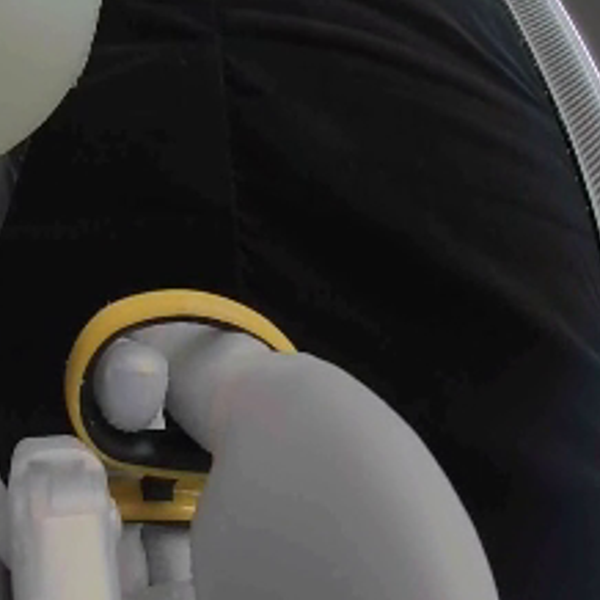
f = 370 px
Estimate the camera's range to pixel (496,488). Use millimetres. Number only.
788

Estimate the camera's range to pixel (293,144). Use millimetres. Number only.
842

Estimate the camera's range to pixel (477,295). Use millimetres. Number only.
918

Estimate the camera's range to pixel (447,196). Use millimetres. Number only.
978

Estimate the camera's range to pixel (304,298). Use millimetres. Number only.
736

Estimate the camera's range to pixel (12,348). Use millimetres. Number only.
513

